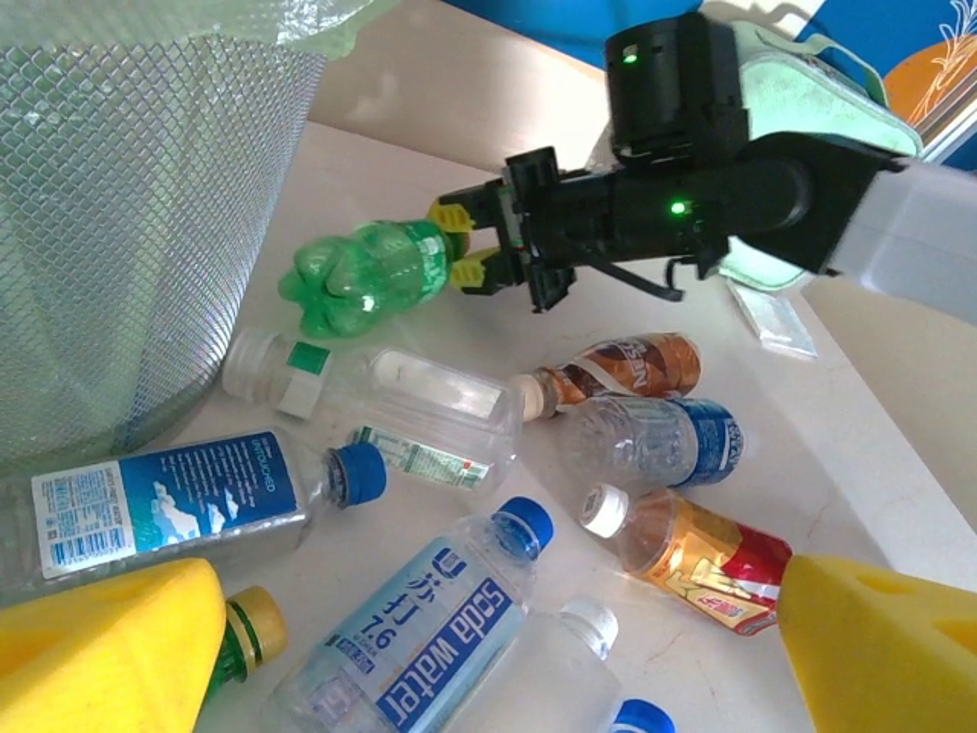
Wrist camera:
Making a collage where they overlap and the real depth order is kept, which of the blue-labelled bottle at (399,665) or the green bottle at (374,274) goes in front?
=> the blue-labelled bottle
If this photo were mirrored by mistake, on which side of the white label at (80,503) would the green bottle at (374,274) appear, right or left?
=> left
Which side of the green bottle at (374,274) is the inner side, facing the white label at (80,503), in the image, left or right?
=> left
To give the blue-labelled bottle at (399,665) more sideways clearance from the white-capped bottle at (551,683), which way should the blue-labelled bottle at (399,665) be slid in the image, right or left?
=> left
